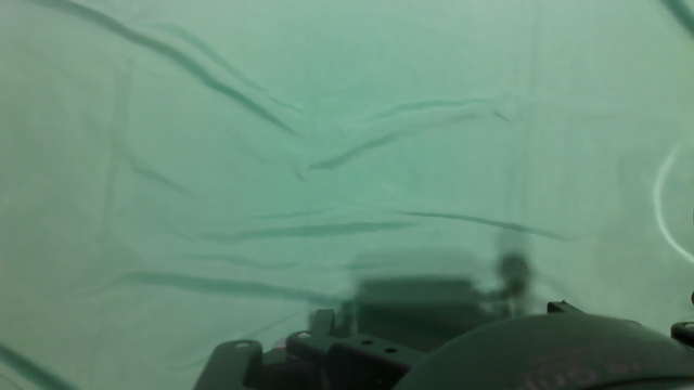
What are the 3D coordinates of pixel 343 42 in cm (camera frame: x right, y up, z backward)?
(-0.9, 13.2, -42.0)

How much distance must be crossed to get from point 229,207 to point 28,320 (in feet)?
0.656

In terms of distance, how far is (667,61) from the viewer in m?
0.416

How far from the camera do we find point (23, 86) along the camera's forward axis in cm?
42.3

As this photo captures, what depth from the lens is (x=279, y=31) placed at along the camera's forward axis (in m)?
0.420

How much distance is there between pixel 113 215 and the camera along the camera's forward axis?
0.425 meters

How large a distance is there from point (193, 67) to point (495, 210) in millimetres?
286

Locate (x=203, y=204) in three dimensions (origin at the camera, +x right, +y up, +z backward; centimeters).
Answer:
(-13.0, -0.6, -42.4)

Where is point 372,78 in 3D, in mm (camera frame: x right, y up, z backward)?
(16, 102, -420)

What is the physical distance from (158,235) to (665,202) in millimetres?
437

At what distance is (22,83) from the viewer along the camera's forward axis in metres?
0.423

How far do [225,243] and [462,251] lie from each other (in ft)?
0.674

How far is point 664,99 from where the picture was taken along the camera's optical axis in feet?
1.371

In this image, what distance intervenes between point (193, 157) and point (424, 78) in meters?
0.210

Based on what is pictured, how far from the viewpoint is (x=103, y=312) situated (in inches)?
16.77

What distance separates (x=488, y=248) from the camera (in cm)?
42.3

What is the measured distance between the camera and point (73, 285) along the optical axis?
42.6cm

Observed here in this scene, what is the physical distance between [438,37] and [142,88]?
0.844ft
